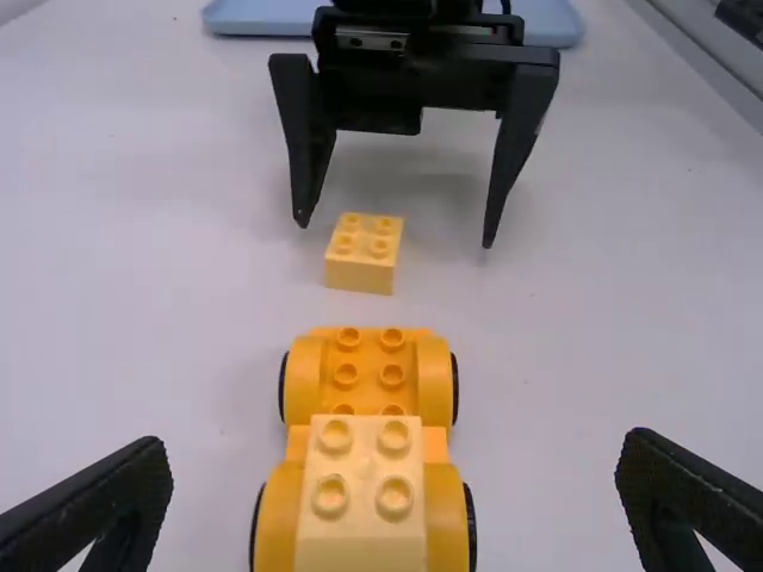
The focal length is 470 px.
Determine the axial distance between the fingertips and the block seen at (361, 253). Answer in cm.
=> Approximately 12.9cm.
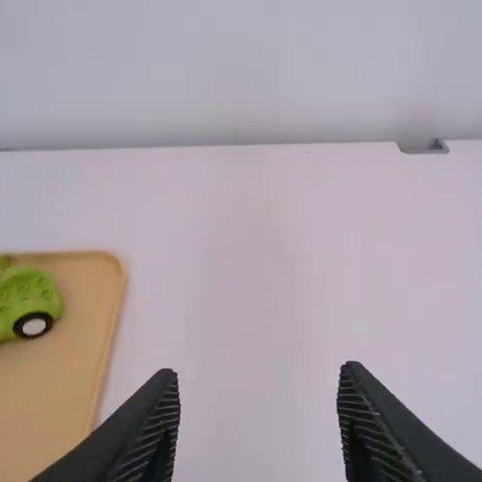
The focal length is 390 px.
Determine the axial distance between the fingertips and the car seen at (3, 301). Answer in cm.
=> Approximately 19.5cm.
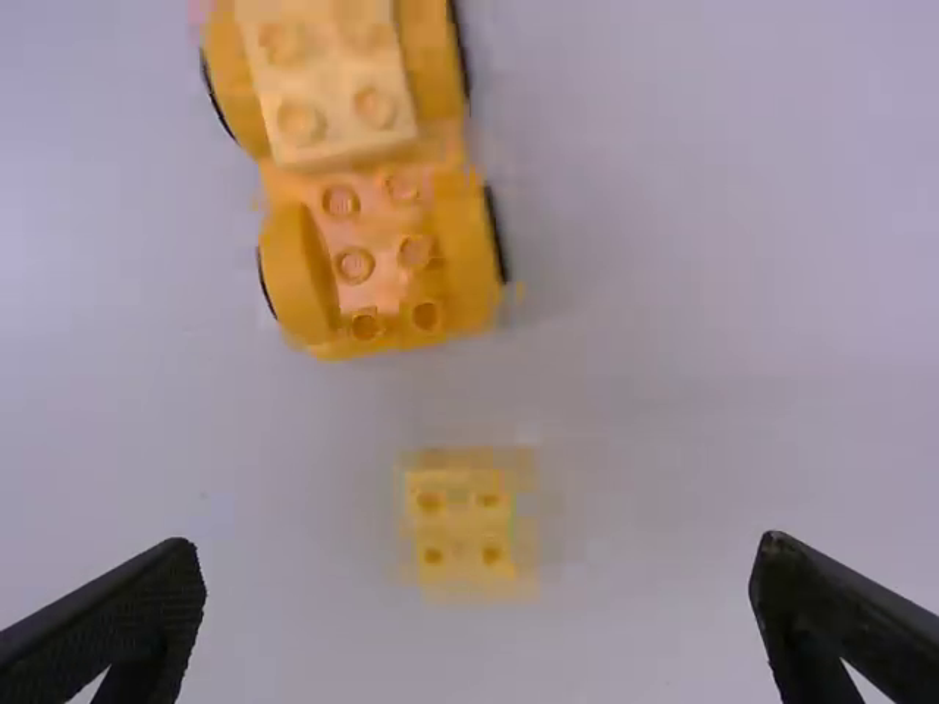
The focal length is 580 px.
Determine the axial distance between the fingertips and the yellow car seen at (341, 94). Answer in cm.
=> Approximately 5.4cm.
